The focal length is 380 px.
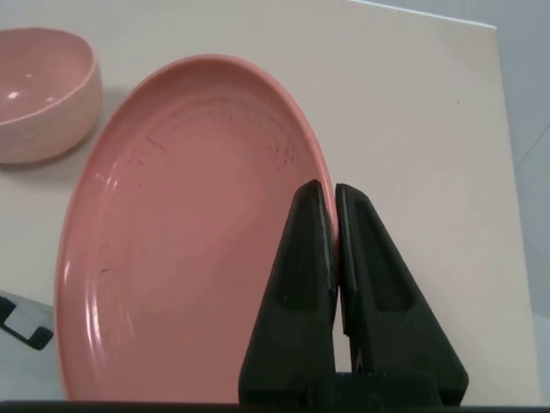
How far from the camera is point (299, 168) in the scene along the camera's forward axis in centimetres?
14.4

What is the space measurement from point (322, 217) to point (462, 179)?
0.36 m

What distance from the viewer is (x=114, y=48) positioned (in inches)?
21.65

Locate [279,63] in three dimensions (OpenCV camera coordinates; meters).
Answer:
(0.006, -0.208, 0.544)

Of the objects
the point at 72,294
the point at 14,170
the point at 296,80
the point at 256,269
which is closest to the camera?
the point at 256,269

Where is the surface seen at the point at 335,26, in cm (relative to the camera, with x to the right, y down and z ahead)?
(9.8, -29.1, 59.8)

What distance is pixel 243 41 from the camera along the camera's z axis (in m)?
0.58

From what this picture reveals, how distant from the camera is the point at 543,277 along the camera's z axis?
3.221ft

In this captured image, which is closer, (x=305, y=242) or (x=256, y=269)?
(x=305, y=242)

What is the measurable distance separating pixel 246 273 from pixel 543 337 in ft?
4.23

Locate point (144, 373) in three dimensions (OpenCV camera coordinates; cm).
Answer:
(-6.0, 7.7, 17.8)

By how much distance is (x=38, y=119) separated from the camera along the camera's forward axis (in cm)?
31.7

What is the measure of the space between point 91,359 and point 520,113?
76.1 cm

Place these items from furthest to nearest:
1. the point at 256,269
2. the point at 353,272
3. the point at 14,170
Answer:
the point at 14,170 → the point at 256,269 → the point at 353,272

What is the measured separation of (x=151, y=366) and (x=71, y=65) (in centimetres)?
34.0

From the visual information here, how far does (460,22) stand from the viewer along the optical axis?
0.58m

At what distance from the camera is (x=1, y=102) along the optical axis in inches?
15.08

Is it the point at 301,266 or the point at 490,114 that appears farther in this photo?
the point at 490,114

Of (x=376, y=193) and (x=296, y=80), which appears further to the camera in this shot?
(x=296, y=80)

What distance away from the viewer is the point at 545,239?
2.864 ft

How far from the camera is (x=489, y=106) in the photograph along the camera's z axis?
0.48m

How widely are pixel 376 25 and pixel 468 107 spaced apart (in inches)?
8.67
